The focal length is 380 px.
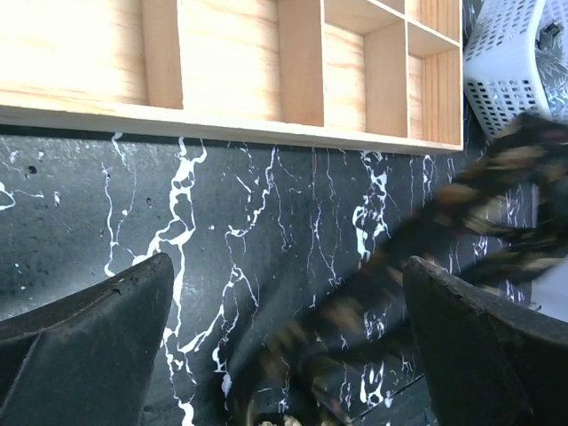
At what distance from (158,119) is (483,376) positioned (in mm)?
177

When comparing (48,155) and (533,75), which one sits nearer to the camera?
(48,155)

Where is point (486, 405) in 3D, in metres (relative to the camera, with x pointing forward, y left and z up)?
(0.084, -0.046, -0.043)

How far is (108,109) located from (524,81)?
0.44 metres

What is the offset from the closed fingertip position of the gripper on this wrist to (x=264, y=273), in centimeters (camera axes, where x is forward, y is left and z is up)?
(15.5, 1.6, -2.9)

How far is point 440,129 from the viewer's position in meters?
0.43

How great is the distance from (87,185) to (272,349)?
0.611ft

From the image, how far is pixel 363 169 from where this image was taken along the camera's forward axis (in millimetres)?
382

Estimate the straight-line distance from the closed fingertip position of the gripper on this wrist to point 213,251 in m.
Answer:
0.14

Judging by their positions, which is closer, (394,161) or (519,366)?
(519,366)

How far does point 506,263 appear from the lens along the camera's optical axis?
328mm

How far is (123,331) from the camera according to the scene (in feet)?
0.35

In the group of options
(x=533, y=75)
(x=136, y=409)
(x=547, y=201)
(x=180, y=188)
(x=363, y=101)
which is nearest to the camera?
(x=136, y=409)

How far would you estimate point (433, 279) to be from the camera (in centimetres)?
11.7

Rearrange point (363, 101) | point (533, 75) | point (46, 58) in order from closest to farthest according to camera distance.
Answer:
1. point (46, 58)
2. point (363, 101)
3. point (533, 75)

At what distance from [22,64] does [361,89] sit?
274 millimetres

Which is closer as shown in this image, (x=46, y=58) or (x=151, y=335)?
(x=151, y=335)

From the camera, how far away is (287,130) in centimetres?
25.1

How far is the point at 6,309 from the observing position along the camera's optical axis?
0.20 m

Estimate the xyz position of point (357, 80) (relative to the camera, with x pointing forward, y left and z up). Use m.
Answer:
(0.365, -0.070, 0.127)

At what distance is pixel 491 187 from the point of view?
314 millimetres

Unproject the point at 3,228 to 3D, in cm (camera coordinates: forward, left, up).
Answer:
(19.6, 14.2, -0.8)

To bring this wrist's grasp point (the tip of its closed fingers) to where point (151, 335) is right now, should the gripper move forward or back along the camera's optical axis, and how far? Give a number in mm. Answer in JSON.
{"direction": "back", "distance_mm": 22}

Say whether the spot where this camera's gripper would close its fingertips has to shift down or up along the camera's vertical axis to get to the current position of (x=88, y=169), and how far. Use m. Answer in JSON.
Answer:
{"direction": "up", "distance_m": 0.044}

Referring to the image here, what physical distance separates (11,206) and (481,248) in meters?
0.58

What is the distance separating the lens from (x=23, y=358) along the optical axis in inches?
2.64

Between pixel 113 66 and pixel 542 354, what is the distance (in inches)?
9.50
